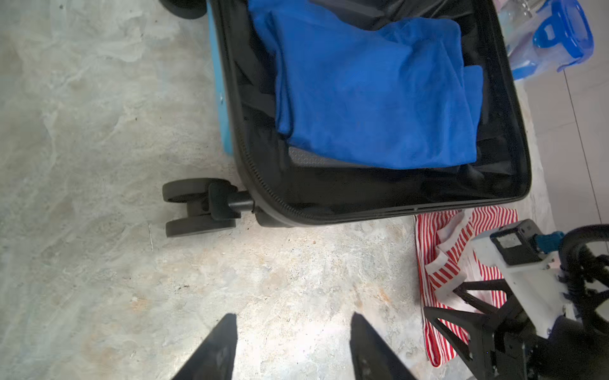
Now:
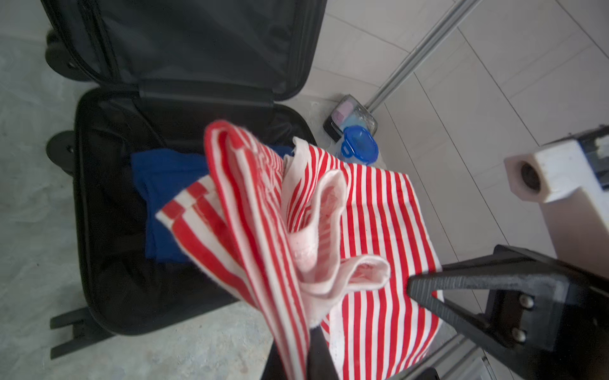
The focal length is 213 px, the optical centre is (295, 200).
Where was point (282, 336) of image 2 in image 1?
moved
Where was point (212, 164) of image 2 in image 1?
moved
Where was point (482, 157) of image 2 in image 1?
out of view
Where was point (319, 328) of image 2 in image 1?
moved
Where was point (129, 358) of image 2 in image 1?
[240, 259]
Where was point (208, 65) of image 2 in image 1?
out of view
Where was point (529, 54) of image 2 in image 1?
out of view
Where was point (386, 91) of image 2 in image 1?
out of view
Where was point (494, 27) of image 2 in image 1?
out of view
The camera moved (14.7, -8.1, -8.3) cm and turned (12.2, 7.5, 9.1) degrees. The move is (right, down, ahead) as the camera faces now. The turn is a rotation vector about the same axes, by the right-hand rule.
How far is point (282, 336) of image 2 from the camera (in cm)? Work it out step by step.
Match in image 1: it moved, so can't triangulate
Estimated depth ≈ 6.8 cm
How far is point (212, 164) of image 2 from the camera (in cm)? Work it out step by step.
Match in image 1: it moved, so can't triangulate
Estimated depth ≈ 7.5 cm
